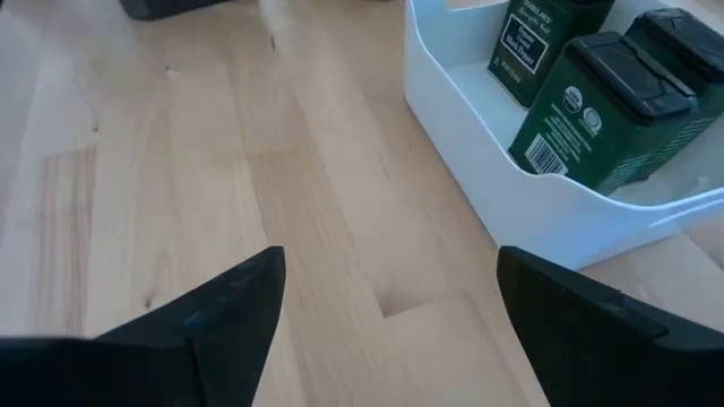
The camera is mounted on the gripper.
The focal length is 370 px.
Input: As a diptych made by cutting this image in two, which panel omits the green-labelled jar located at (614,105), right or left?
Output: left
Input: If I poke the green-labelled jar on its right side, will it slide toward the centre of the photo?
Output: yes
